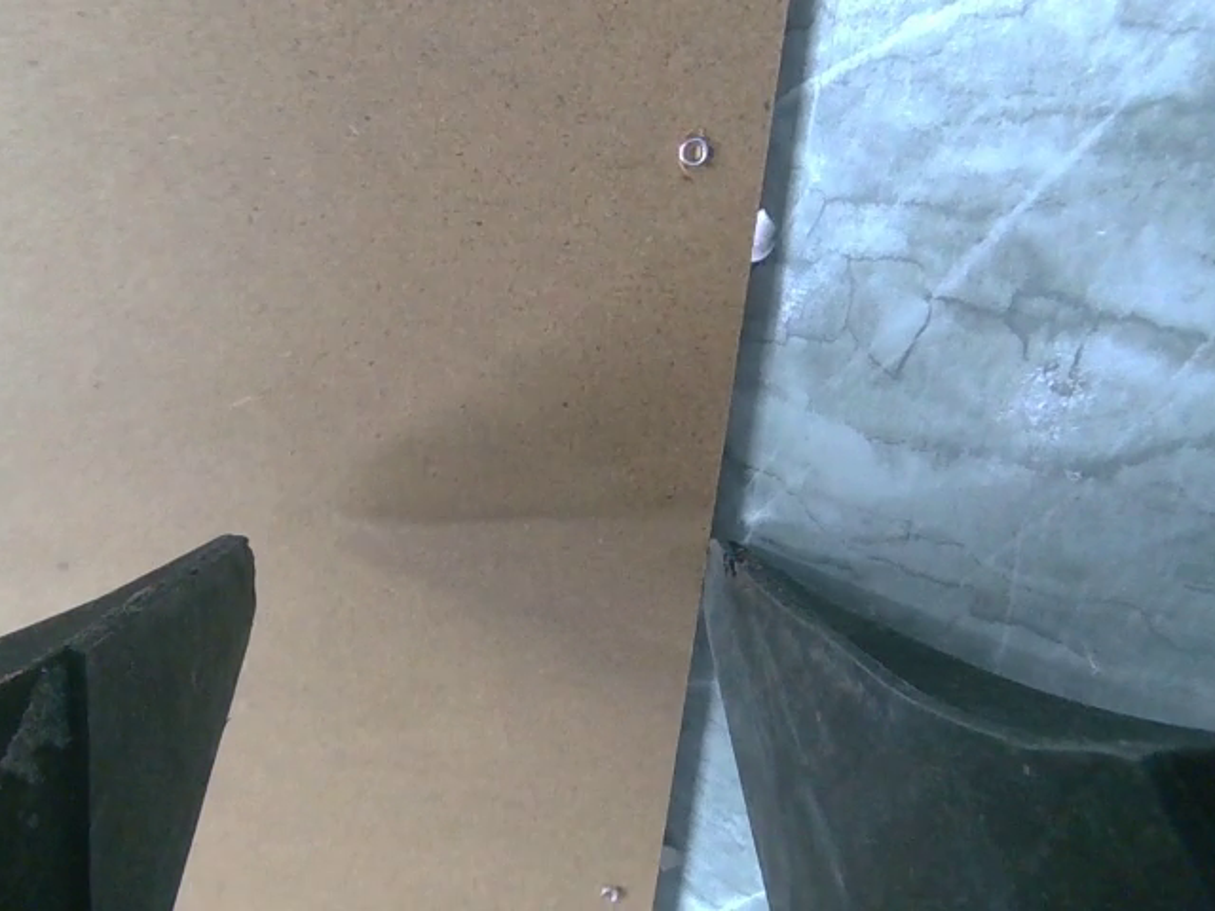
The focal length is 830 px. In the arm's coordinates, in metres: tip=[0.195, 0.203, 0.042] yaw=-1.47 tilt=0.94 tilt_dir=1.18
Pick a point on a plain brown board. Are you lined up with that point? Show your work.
Plain brown board: pixel (171, 270)
Where the gripper would land if lowered vertically: (540, 526)
Error right in the picture: about -0.062 m
Error up in the picture: about 0.044 m
Picture right, in the arm's axes = (cos(yaw), sin(yaw)) = (cos(-1.47), sin(-1.47)) = (0.101, -0.995)
Picture up, in the arm's axes = (-sin(yaw), cos(yaw)) = (0.995, 0.101)
Move = error right * picture right + error up * picture up = -0.062 * (0.101, -0.995) + 0.044 * (0.995, 0.101) = (0.038, 0.066) m
New position = tip + move = (0.195, 0.203) + (0.038, 0.066) = (0.233, 0.269) m
Distance to move = sqrt(0.038^2 + 0.066^2) = 0.076 m
Lined up (within 0.02 m)? 0.076 >= 0.02, so no
